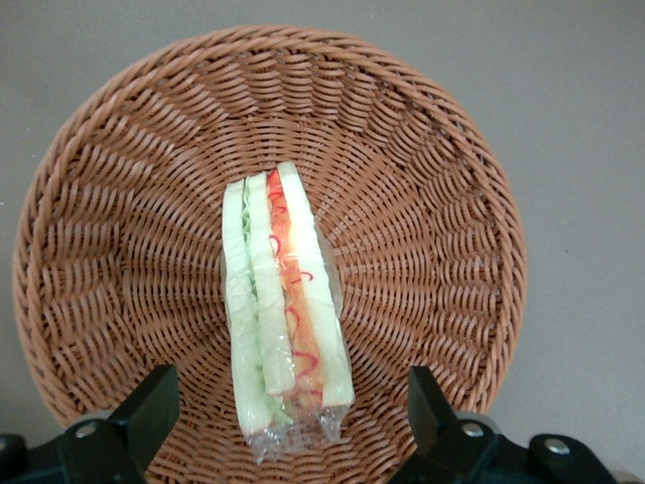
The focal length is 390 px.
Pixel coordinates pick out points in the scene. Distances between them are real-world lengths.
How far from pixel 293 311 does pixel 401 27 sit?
0.728 feet

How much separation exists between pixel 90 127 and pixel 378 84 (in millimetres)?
162

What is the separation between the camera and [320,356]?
164 mm

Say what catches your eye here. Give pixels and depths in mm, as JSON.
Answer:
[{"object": "sandwich", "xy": [284, 308], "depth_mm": 176}, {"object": "round reddish-brown wicker basket", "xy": [121, 202], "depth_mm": 251}]

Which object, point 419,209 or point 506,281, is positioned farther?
point 419,209

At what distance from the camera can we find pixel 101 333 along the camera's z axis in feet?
0.82

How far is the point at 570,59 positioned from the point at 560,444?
29.7cm

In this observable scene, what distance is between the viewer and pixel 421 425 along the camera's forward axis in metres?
0.12

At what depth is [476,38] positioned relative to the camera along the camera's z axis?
28.2 centimetres

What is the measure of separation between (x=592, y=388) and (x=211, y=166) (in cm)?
33.3

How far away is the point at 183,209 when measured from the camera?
259 mm

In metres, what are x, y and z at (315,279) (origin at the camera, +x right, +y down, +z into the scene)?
(-0.004, 0.015, 0.184)

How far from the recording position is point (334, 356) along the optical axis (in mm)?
166

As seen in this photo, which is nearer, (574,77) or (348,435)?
(348,435)

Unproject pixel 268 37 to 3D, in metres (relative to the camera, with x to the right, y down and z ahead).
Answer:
(-0.031, -0.114, 0.212)

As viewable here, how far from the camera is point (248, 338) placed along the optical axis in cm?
17.3

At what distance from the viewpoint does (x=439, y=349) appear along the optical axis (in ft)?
0.87

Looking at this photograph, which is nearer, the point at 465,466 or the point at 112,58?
the point at 465,466
